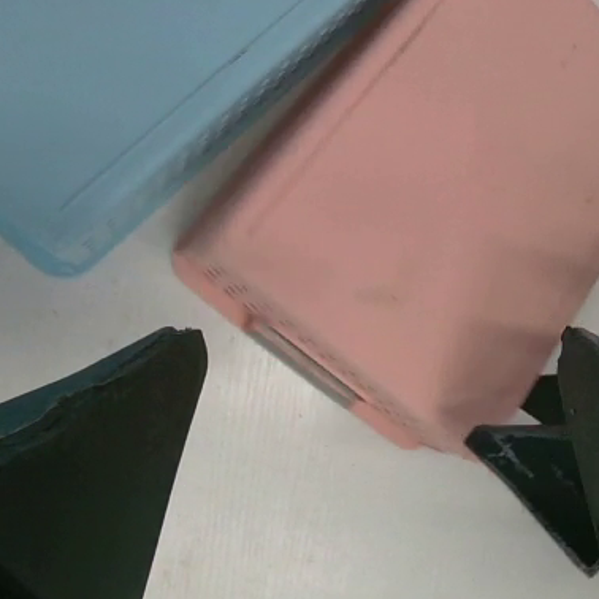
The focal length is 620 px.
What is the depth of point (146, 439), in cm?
11.8
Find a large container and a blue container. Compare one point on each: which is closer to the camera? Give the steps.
Large container: at (414, 240), depth ≈ 32.6 cm
Blue container: at (80, 35), depth ≈ 26.7 cm
Depths: 26.7 < 32.6
Answer: blue container
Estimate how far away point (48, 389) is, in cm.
10.1
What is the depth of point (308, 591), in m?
0.384
